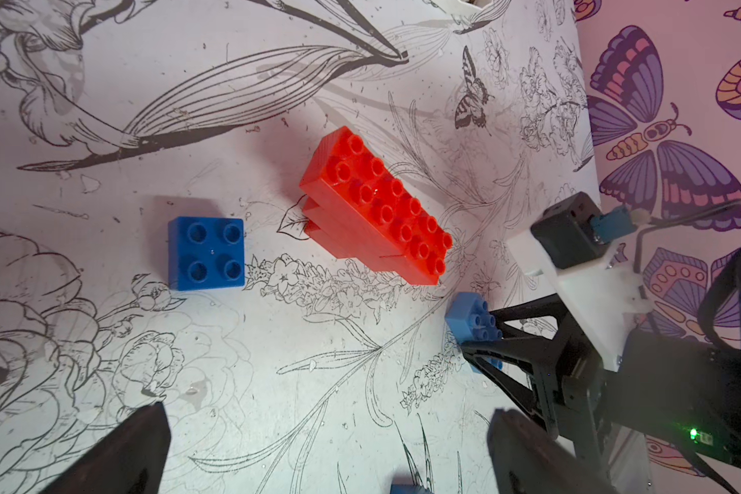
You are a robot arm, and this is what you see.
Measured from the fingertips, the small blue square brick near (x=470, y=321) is 22 cm away.
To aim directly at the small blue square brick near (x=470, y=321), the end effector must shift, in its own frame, down.
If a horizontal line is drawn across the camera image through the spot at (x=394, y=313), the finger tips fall below it.
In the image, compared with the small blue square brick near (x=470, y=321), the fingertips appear lower.
